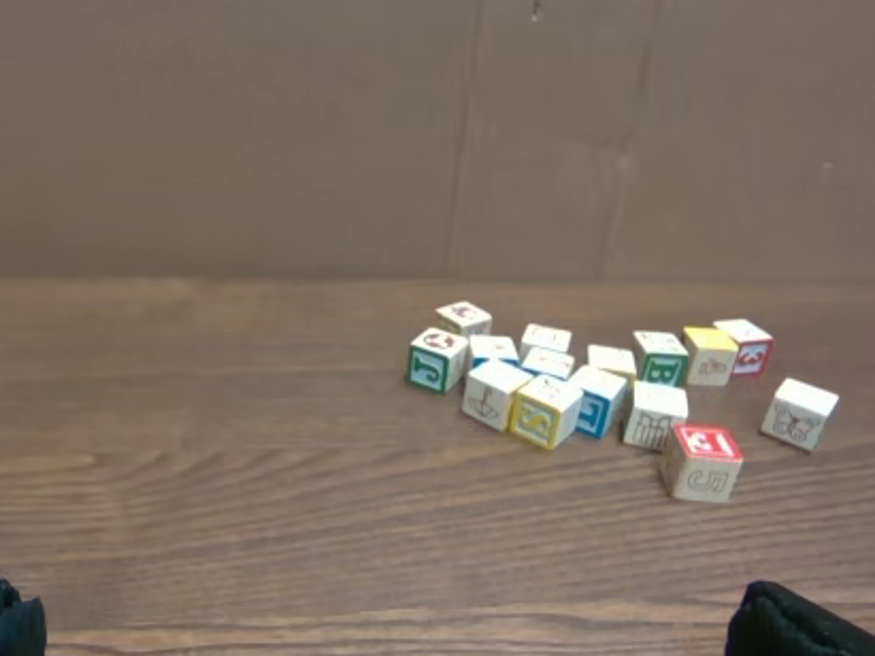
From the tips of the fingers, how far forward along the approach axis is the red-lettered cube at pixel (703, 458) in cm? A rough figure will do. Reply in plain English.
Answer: The approach-axis offset between the TCP and the red-lettered cube at pixel (703, 458) is 24 cm.
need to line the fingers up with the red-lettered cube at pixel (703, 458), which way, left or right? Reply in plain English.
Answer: In this image, the red-lettered cube at pixel (703, 458) sits on the gripper's right.
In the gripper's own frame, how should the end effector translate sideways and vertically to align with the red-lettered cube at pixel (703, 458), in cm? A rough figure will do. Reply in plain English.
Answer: To center the red-lettered cube at pixel (703, 458) on the tool axis, the gripper moves 18 cm right and 13 cm down.
